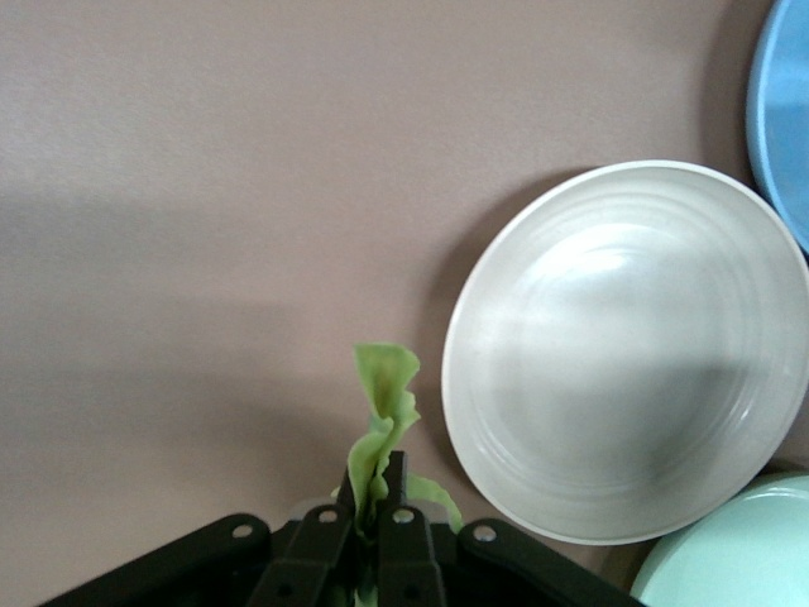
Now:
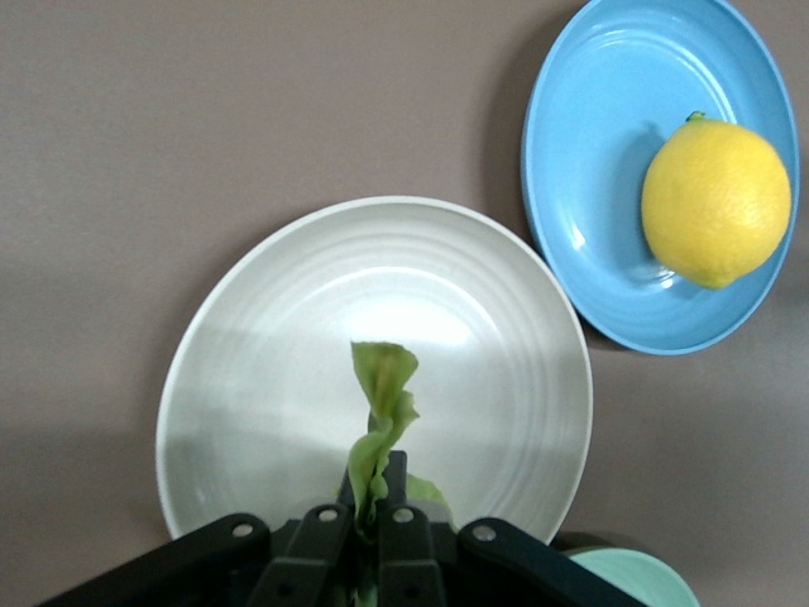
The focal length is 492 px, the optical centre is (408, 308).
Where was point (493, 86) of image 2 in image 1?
[714, 21]
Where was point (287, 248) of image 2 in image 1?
[530, 220]
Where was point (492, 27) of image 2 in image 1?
out of view
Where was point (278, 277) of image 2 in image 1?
[520, 244]
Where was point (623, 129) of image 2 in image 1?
out of view
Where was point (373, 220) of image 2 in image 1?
[601, 185]
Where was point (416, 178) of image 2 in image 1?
[633, 134]
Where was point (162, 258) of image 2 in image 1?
[421, 235]
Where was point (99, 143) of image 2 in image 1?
[369, 145]
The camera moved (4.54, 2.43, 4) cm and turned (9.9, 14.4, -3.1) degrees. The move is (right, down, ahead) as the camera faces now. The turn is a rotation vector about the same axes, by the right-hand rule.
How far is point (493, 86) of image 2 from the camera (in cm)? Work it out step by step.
Same point in image 1: (714, 21)
Lens distortion: small
With the camera's turn undone = (714, 21) rotated by (-9.9, -14.4, 3.1) degrees = (558, 160)
Disparity in y = 160 − 86 = 74 px
Pixels from centre = 160 − 308 = -148 px
Depth = (focal length × move down − pixels from centre × move ahead) ÷ disparity = (492 × 2.43 − (-148) × 4) ÷ 74 = (1195.56 − (-592)) ÷ 74 = 1787.56 ÷ 74 = 24.2 cm
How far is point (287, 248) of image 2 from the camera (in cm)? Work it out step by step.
Same point in image 1: (530, 220)
Lens distortion: small
With the camera's turn undone = (530, 220) rotated by (-9.9, -14.4, 3.1) degrees = (405, 311)
Disparity in x = 405 − 287 = 118 px
Pixels from centre = 405 − 408 = -3 px
Depth = (focal length × move right − pixels from centre × move ahead) ÷ disparity = (492 × 4.54 − (-3) × 4) ÷ 118 = (2233.68 − (-12)) ÷ 118 = 2245.68 ÷ 118 = 19.0 cm
